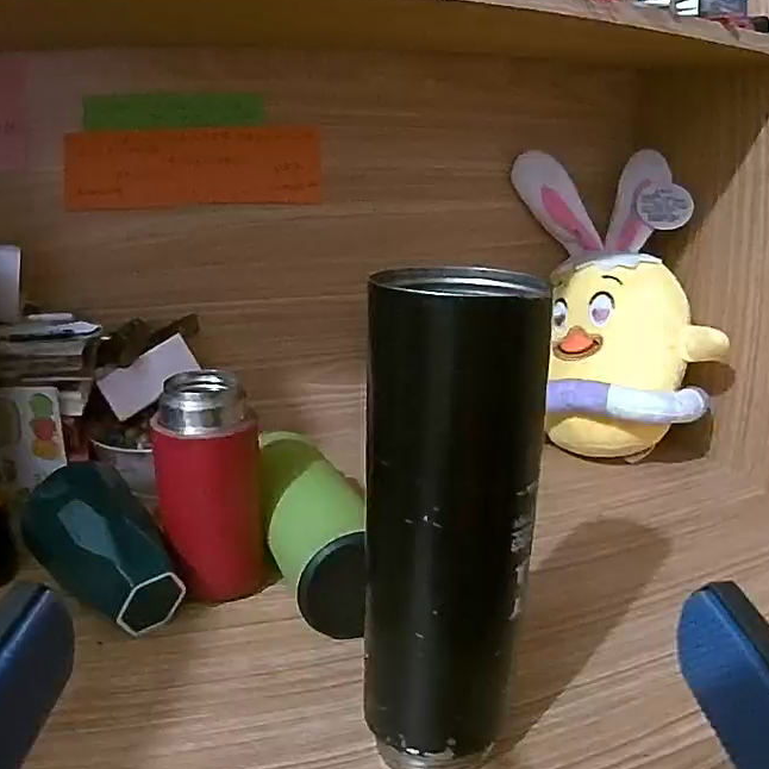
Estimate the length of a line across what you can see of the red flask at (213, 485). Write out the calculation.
True span: about 5.5 cm
Edges: (157, 488), (257, 483)
Span in the image = sqrt((257 - 157)^2 + (488 - 483)^2) = 100 px
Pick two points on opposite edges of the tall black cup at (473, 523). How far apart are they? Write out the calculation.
True span: about 5.8 cm
Edges: (367, 522), (534, 524)
Span in the image = sqrt((534 - 367)^2 + (524 - 522)^2) = 167 px
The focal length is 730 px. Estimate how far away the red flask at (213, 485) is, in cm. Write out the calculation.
Distance = focal length * true span / span in the image = 730 * 5.5 / 100 = 40.1 cm
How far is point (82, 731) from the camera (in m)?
0.295
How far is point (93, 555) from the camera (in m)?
0.361
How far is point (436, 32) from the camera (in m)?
0.480
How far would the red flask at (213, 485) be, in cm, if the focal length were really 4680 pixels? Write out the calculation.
Distance = focal length * true span / span in the image = 4680 * 5.5 / 100 = 257.4 cm
